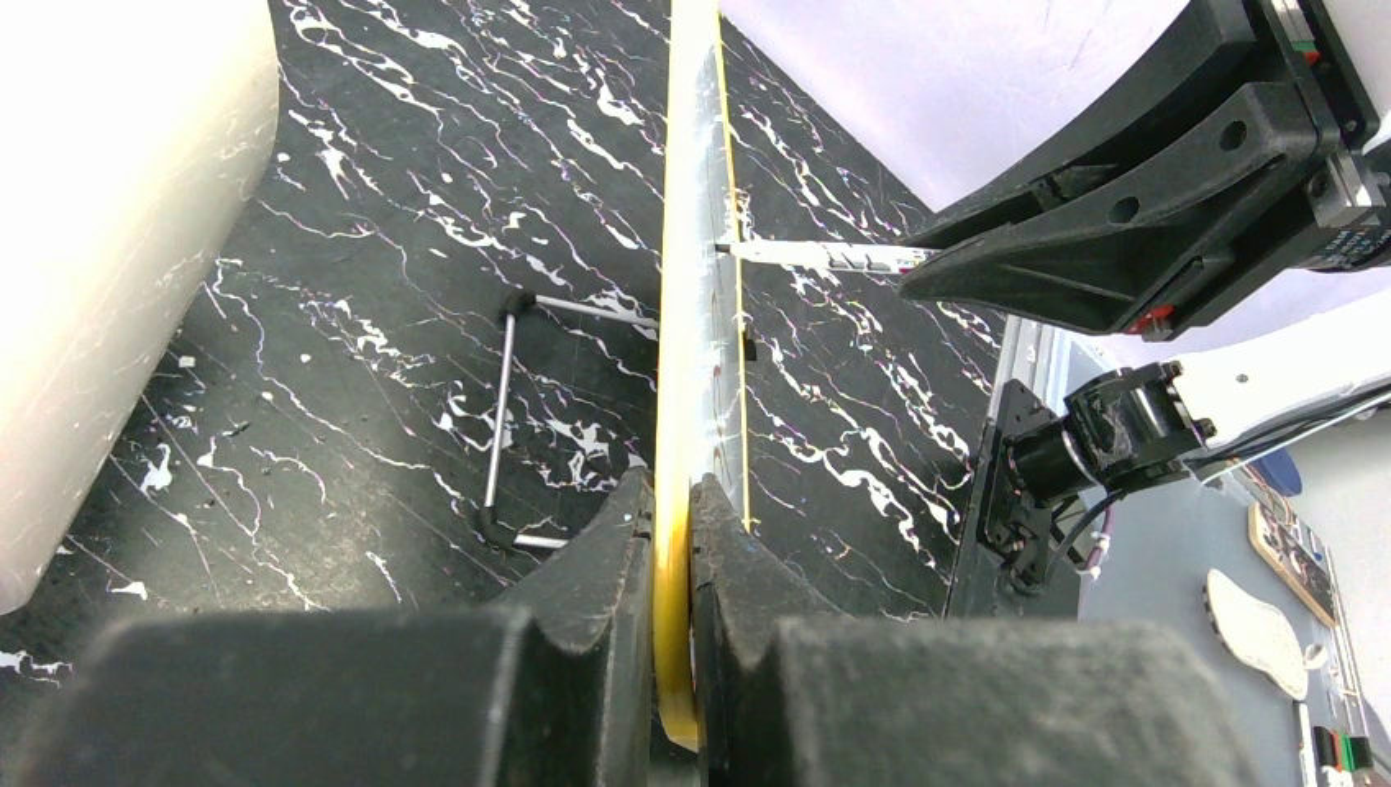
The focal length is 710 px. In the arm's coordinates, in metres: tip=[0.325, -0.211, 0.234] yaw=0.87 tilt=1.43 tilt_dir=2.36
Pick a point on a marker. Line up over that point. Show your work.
Marker: pixel (871, 258)
Going straight down, the gripper lands at: (671, 485)
Offset right in the picture ≈ 0.098 m
Offset up in the picture ≈ 0.122 m
Picture right, in the arm's axes = (cos(yaw), sin(yaw)) = (cos(0.87), sin(0.87)) = (0.645, 0.764)
Picture up, in the arm's axes = (-sin(yaw), cos(yaw)) = (-0.764, 0.645)
Move = offset right × picture right + offset up × picture up = 0.098 × (0.645, 0.764) + 0.122 × (-0.764, 0.645) = (-0.030, 0.154) m
Goal = tip + move = (0.325, -0.211) + (-0.030, 0.154) = (0.295, -0.057) m
Length of the move = √((-0.030)² + 0.154²) = 0.157 m
Lined up before the move (within 0.02 m)? 0.157 ≥ 0.02, so no
